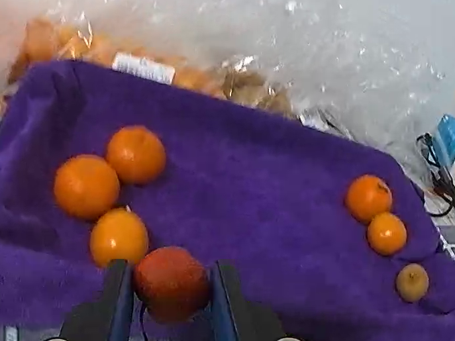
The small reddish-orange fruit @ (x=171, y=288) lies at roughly 11.8 cm from the camera.
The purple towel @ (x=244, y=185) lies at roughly 31.7 cm from the camera.
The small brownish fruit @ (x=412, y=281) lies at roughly 25.3 cm from the camera.
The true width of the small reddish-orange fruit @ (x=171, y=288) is 2.1 cm.
